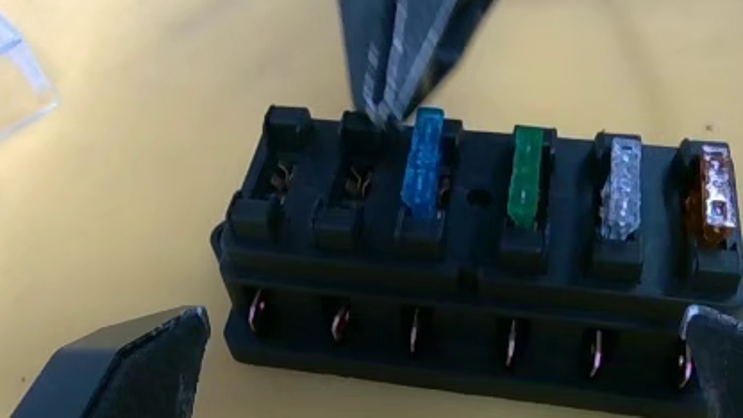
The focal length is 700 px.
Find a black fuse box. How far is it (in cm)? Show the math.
Position in the image: (463, 300)
Opposite edges: (476, 394), (511, 135)
Span in pixels = sqrt((511 - 476)^2 + (394 - 135)^2) = 261 px
True span ≈ 4.8 cm
Depth = focal length * true span / span in pixels = 700 * 4.8 / 261 = 12.9 cm
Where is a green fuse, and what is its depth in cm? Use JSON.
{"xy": [524, 202], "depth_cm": 11.5}
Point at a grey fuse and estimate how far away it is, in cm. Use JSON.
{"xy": [622, 186], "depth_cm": 11.5}
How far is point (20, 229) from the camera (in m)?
0.158
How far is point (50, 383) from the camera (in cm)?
7.0
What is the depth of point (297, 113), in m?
0.130
